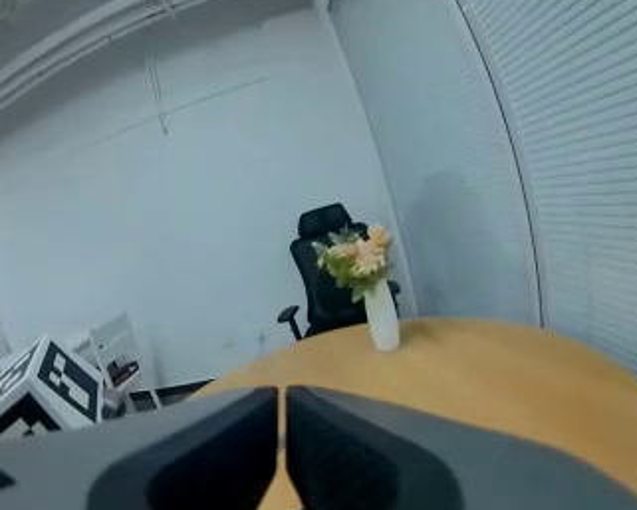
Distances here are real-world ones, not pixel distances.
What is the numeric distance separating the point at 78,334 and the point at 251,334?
4.120ft

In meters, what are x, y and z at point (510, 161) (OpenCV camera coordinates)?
(0.521, -0.241, 0.729)

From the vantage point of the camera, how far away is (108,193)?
1.919 meters

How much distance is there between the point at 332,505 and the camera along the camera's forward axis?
0.263ft

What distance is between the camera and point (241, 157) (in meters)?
1.963

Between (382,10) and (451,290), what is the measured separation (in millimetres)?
1269

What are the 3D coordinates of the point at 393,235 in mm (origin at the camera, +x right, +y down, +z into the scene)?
(489, -126, 1937)

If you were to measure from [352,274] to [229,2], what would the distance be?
7.766ft

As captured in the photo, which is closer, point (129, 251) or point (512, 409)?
point (512, 409)

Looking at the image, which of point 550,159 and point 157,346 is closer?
point 550,159

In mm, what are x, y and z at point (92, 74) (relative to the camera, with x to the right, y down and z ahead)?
(-1795, -1462, 1776)

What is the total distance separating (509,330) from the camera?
0.694 m

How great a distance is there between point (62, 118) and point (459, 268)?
297.7cm

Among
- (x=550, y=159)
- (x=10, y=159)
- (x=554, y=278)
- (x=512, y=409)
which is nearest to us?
(x=512, y=409)

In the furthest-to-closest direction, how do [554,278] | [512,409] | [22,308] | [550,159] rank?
[22,308] > [554,278] > [550,159] > [512,409]

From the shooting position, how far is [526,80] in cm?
58.2

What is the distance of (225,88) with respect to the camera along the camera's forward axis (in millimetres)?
1891

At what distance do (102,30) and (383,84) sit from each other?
1.832 m

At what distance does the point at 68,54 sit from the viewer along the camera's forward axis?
4.535 feet

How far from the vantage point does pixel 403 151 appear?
1413mm

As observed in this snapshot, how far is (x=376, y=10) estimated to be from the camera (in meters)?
1.094

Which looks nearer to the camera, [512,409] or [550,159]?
[512,409]

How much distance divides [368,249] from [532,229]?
46.9 cm
